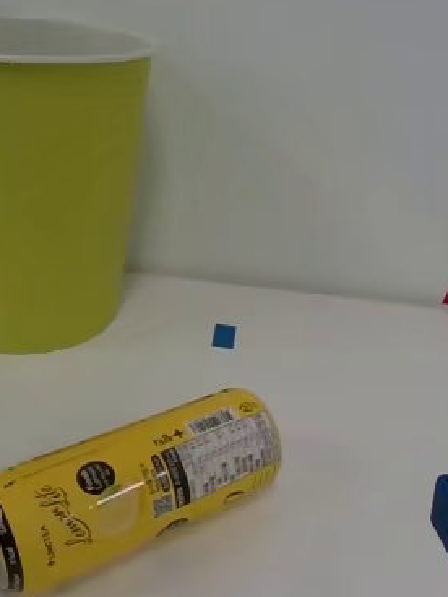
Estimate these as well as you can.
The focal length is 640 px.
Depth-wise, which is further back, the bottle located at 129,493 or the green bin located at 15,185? Of the bottle located at 129,493 and the green bin located at 15,185, the more remote from the camera is the green bin.
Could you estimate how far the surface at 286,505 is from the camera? In camera coordinates, the surface at 286,505 has a depth of 0.392 metres.
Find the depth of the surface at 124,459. The camera sees the surface at 124,459 at a depth of 0.326 metres.
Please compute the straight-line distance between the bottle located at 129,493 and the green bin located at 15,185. The segment joining the bottle located at 129,493 and the green bin located at 15,185 has a length of 0.222 metres.
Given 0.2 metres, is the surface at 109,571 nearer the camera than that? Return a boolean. False
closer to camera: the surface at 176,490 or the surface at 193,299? Weighing the surface at 176,490 against the surface at 193,299 for camera distance, the nearer is the surface at 176,490.
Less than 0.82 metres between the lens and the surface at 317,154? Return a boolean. True
